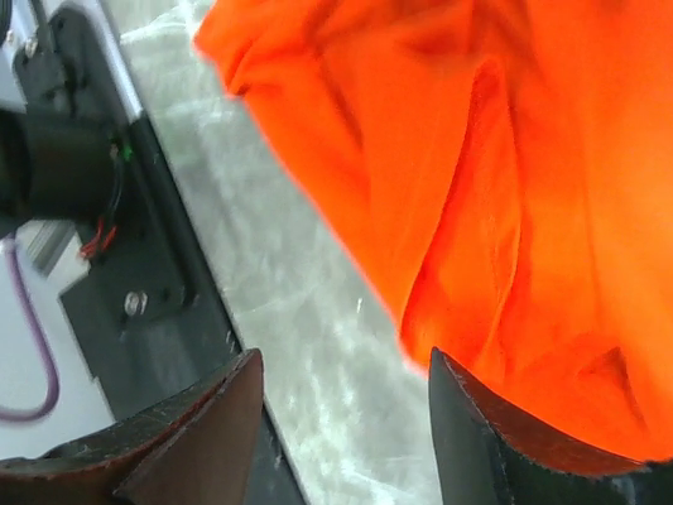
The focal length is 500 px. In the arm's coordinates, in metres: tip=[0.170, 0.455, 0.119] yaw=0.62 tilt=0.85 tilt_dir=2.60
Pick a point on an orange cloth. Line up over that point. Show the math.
Orange cloth: at (529, 167)
Going straight down, the gripper lands at: (426, 321)
Error right in the picture: about 0.042 m
Error up in the picture: about 0.066 m
Picture right, in the arm's axes = (cos(yaw), sin(yaw)) = (cos(0.62), sin(0.62)) = (0.814, 0.581)
Picture up, in the arm's axes = (-sin(yaw), cos(yaw)) = (-0.581, 0.814)
Move = error right * picture right + error up * picture up = 0.042 * (0.814, 0.581) + 0.066 * (-0.581, 0.814) = (-0.004, 0.078) m
Goal = tip + move = (0.170, 0.455) + (-0.004, 0.078) = (0.166, 0.533) m
Distance to move = sqrt((-0.004)^2 + 0.078^2) = 0.078 m
Lined up before the move (within 0.02 m)? 0.078 >= 0.02, so no
